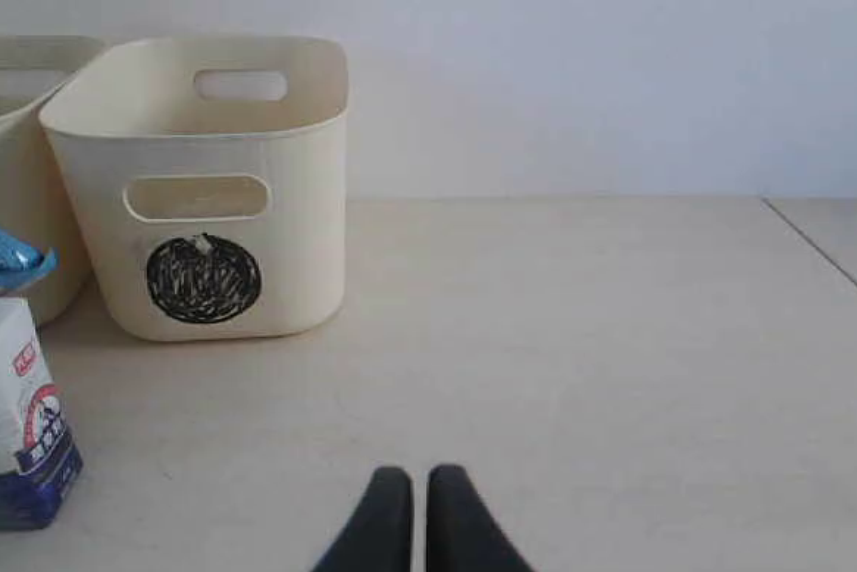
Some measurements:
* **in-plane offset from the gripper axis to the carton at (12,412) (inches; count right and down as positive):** (-7, 3)
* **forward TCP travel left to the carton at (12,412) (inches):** 7
